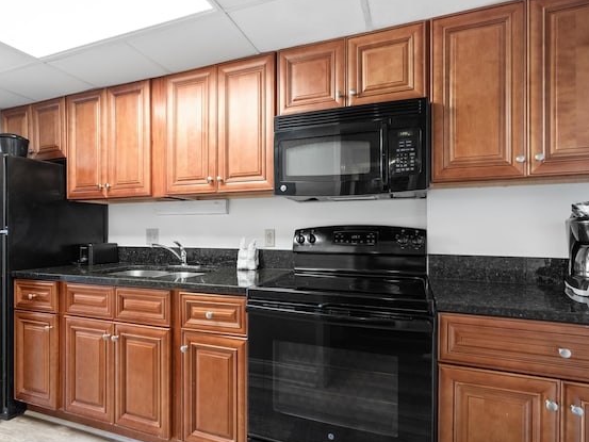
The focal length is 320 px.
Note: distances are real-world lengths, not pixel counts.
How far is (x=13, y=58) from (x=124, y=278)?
4.69 feet

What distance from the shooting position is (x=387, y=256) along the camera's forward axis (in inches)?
72.3

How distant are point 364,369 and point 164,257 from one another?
5.81 feet

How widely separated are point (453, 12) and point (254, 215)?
157 centimetres

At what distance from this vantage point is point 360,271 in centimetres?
186

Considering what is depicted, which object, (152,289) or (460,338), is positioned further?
(152,289)

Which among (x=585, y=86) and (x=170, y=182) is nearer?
(x=585, y=86)

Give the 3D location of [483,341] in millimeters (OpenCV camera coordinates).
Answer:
(703, 449, 1181)

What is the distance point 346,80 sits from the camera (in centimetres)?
167

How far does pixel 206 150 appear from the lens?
198 cm

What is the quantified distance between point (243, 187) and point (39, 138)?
1770 mm

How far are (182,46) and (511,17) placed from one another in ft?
5.27

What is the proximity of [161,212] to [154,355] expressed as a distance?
3.76 feet

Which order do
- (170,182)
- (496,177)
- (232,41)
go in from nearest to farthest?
1. (496,177)
2. (232,41)
3. (170,182)

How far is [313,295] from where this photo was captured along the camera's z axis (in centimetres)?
139

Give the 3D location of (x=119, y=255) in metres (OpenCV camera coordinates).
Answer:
(-1.40, 0.27, 2.65)

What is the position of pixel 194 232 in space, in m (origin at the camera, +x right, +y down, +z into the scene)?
(-0.73, 0.09, 2.42)

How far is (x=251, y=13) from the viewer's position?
4.96 feet

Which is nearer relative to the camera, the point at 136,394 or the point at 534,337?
the point at 534,337

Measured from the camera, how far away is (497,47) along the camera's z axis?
4.69 ft

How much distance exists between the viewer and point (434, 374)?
124 cm

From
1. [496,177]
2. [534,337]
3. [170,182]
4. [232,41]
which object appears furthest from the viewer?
[170,182]

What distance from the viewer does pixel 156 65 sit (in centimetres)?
198
